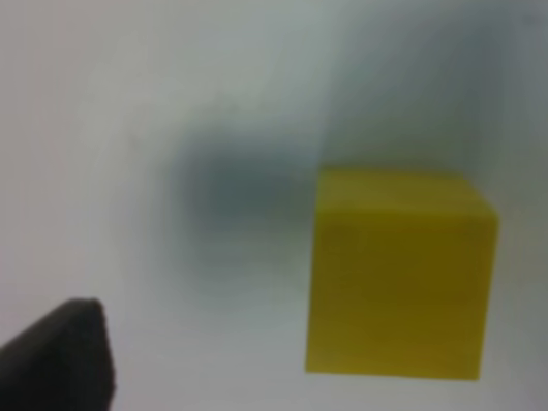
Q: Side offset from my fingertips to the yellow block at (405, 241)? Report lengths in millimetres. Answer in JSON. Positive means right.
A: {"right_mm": 11}
